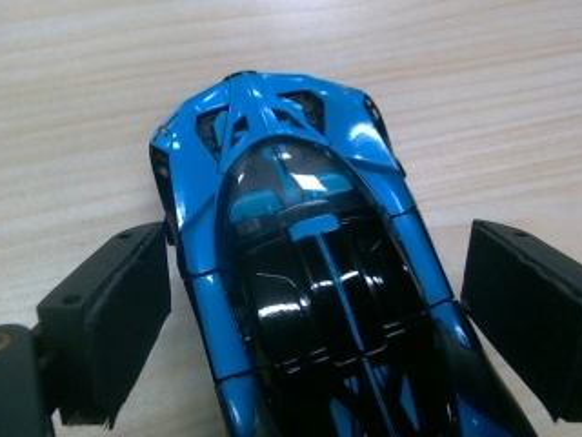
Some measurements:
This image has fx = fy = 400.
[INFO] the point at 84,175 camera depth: 127 mm
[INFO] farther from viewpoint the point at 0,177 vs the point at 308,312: The point at 0,177
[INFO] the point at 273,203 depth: 86 mm
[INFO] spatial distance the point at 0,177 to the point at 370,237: 120 mm
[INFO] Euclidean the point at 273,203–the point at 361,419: 46 mm
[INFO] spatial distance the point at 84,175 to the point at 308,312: 94 mm
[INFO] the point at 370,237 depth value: 83 mm
